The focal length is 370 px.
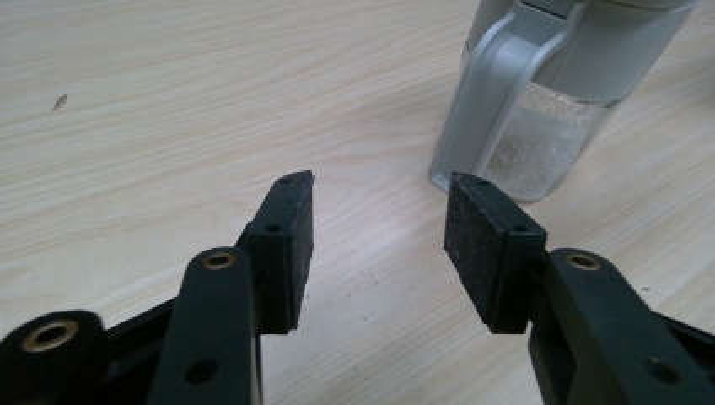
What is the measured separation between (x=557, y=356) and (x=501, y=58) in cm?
11.2

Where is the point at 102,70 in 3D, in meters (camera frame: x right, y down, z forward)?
(-0.178, -0.092, 0.252)

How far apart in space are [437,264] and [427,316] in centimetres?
2.7

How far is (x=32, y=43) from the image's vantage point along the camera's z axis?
0.878 ft

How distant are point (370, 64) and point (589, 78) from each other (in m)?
0.166

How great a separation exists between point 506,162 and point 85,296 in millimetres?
200

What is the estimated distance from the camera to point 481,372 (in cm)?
14.3

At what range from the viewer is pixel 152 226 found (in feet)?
0.577

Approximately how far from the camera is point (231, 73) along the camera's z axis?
0.851 ft

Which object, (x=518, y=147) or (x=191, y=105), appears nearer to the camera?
(x=518, y=147)

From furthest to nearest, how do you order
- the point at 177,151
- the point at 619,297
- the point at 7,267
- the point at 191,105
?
the point at 191,105
the point at 177,151
the point at 7,267
the point at 619,297

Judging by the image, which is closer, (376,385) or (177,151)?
(376,385)

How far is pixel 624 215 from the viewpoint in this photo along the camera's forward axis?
200 millimetres

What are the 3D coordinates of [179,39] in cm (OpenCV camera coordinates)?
(-13.9, -12.7, 28.4)

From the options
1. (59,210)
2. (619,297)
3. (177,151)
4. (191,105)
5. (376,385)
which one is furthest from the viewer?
(191,105)

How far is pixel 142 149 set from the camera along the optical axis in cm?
20.7

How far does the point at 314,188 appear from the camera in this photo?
197 millimetres

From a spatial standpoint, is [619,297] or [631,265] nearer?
[619,297]

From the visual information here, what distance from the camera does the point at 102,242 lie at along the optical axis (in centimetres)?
16.9

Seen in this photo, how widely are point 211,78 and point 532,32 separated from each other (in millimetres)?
205

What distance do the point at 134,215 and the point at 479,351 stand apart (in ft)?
0.563

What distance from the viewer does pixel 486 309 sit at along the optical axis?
0.273 feet

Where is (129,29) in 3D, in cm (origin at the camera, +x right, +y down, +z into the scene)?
(-18.2, -13.8, 28.8)
